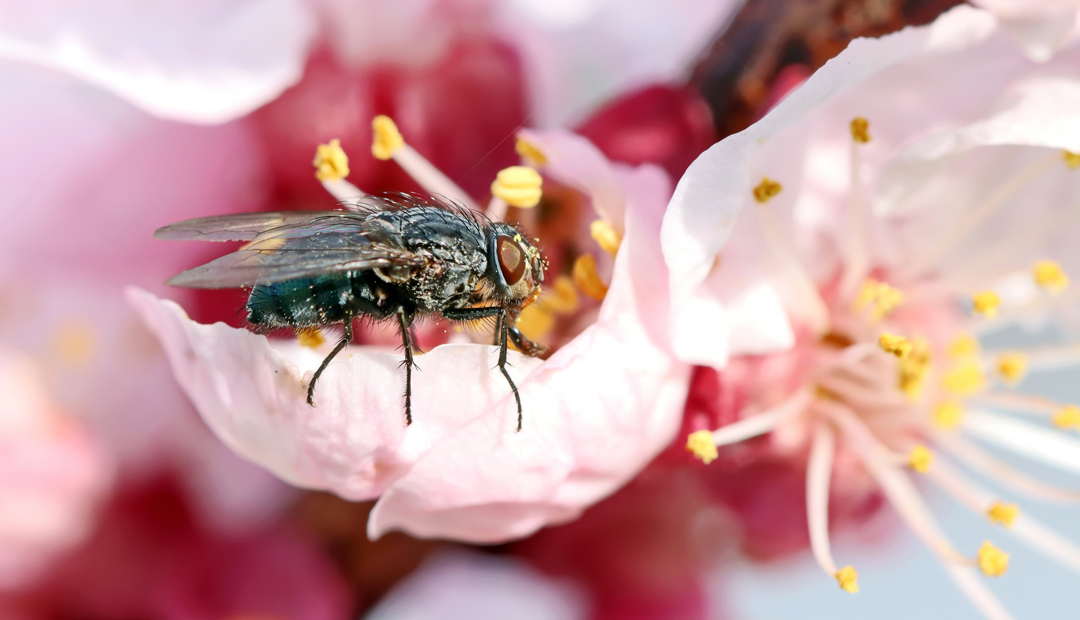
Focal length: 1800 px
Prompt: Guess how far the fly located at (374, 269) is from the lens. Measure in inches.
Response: 2 inches

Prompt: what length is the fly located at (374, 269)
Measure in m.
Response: 0.01 meters

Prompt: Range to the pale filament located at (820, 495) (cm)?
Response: 5 centimeters

